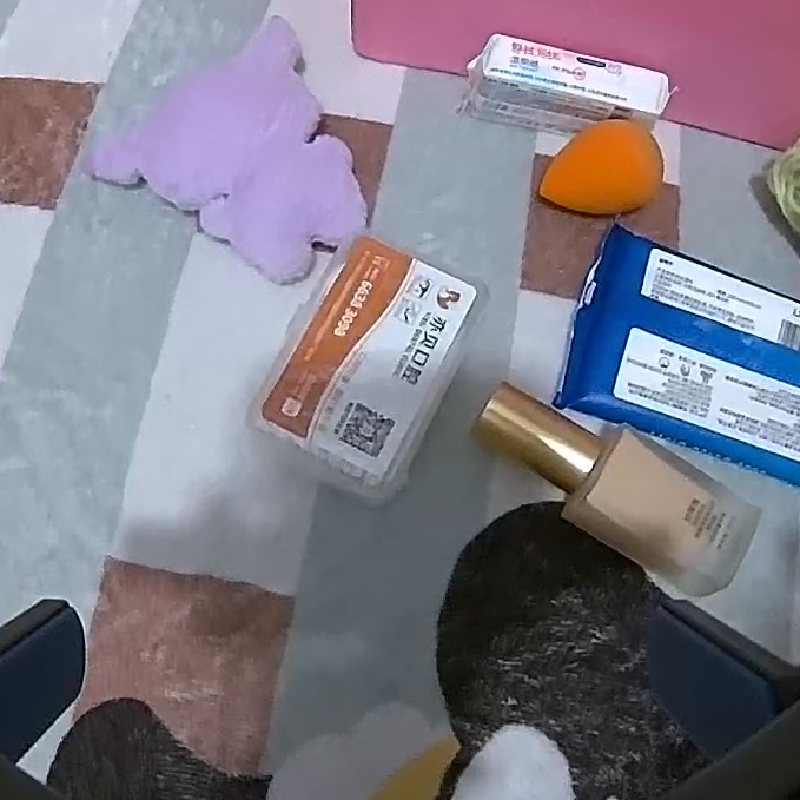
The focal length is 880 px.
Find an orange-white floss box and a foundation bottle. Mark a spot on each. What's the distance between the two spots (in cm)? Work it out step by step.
Orange-white floss box: at (371, 367), depth ≈ 30.3 cm
Foundation bottle: at (619, 484), depth ≈ 29.4 cm
Offset across the image ≈ 9.5 cm
Depth offset = 30.3 - 29.4 = 0.9 cm
Distance = sqrt(offset across the image^2 + depth offset^2) = sqrt(9.5^2 + 0.9^2) = 9.5 cm
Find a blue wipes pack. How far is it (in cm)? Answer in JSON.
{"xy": [712, 361], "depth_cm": 32.7}
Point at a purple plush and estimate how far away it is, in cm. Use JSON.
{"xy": [236, 167], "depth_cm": 32.6}
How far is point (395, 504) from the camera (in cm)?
32.1
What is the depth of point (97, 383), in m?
0.330
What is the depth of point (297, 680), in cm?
30.0
